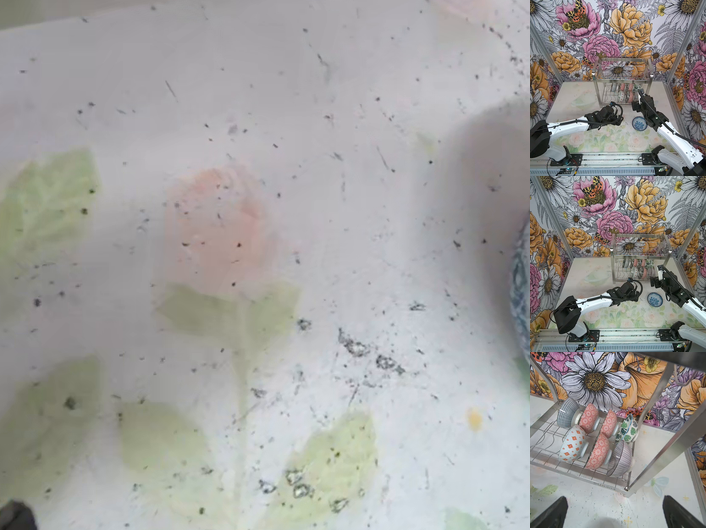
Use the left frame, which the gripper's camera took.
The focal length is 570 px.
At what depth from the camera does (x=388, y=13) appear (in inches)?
10.37

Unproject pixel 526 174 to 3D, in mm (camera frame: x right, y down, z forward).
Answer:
(129, -42, 267)

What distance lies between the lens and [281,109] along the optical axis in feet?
0.79

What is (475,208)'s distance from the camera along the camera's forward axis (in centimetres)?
25.6

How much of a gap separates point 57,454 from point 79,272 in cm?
5.6

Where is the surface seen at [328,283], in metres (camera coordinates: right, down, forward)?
(0.026, 0.006, 0.232)

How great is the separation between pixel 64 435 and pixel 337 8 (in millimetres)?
199

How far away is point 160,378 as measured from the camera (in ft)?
0.69

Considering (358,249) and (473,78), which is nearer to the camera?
(358,249)

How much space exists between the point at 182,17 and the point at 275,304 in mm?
118

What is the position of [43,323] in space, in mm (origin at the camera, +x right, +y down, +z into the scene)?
(-74, 17, 204)

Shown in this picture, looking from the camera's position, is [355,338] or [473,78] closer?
[355,338]

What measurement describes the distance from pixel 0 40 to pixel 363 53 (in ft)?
0.49

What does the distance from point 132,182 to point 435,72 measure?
0.15 meters

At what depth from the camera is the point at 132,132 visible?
0.731 ft

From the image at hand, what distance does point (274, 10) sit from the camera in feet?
0.81

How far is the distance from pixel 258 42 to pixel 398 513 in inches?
7.44

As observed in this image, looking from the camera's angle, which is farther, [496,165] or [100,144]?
[496,165]

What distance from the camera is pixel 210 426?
21.2cm

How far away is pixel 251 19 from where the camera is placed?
244 mm

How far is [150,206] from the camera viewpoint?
0.721 ft
